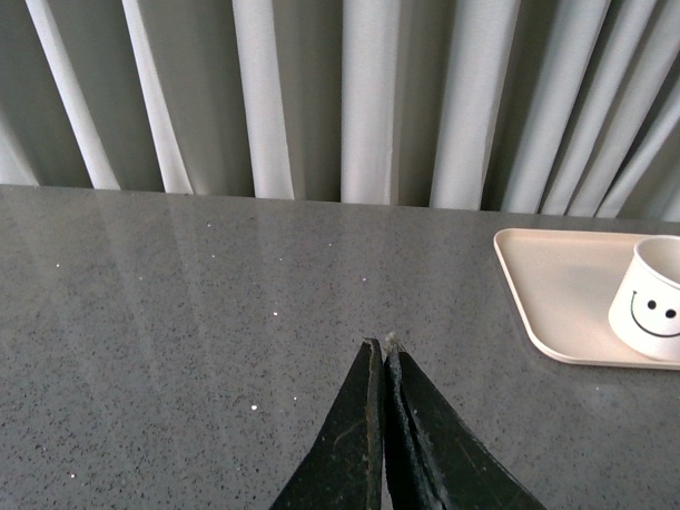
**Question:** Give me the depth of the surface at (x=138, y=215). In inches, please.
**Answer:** 24.2

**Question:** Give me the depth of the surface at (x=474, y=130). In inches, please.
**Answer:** 22.3

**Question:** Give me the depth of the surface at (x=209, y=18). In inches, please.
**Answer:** 21.3

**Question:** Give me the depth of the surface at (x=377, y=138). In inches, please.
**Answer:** 23.0

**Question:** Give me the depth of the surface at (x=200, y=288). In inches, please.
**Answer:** 18.7

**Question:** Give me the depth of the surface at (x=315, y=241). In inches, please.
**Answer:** 22.1

